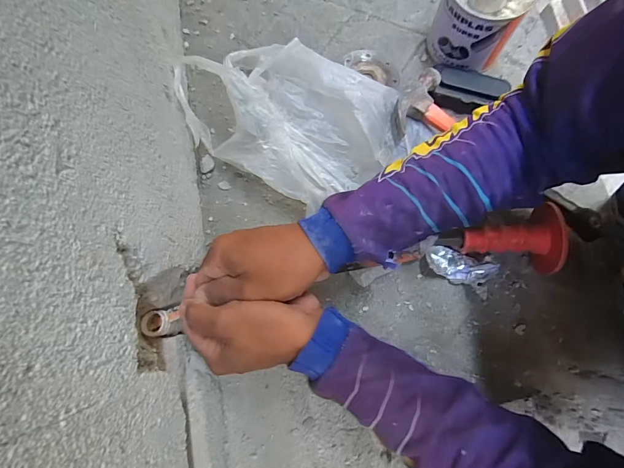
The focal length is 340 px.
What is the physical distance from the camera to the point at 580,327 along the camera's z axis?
0.387m

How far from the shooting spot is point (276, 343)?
0.866 feet

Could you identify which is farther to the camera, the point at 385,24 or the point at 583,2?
the point at 583,2

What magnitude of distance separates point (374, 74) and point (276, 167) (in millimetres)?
206

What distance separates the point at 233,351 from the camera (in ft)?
0.881

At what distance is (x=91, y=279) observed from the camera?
17.5 cm

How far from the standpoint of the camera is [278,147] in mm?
369

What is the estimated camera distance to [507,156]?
28.7 centimetres

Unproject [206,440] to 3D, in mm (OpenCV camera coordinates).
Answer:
(-92, 180, 297)

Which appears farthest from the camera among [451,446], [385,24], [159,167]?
[385,24]

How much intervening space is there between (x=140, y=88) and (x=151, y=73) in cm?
4.2

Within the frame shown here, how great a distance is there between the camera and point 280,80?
410mm

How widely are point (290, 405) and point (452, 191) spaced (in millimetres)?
279

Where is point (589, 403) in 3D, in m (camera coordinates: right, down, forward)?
(0.302, 0.184, 0.370)

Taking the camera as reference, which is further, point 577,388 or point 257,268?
point 577,388

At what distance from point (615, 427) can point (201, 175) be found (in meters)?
0.544

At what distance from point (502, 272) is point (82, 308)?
413 millimetres

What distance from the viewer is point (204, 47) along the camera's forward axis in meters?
0.472

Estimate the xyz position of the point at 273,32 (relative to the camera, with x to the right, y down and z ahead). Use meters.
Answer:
(-0.054, -0.282, 0.477)

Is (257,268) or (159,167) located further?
(159,167)

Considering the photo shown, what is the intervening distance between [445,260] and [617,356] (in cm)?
21.2

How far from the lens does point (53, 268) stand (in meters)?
0.151

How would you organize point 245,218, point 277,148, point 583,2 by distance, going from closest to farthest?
1. point 277,148
2. point 245,218
3. point 583,2
